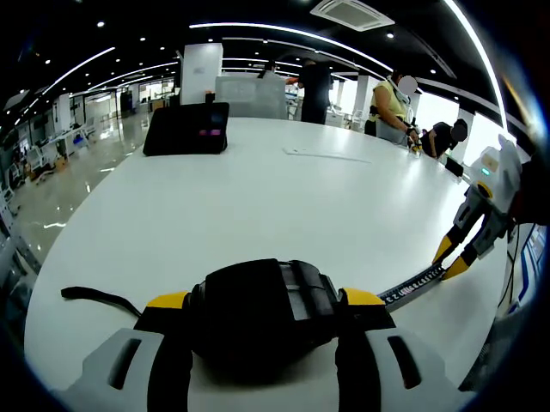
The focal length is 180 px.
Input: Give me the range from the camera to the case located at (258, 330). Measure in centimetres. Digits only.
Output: 6.0
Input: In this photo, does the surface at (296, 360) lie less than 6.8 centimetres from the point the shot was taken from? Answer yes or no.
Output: No
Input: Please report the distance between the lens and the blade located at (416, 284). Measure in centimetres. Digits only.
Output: 15.5
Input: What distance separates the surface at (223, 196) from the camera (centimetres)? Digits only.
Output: 27.3
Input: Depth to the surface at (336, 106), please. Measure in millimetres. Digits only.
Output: 5225
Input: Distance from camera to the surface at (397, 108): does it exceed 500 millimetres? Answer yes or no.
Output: Yes
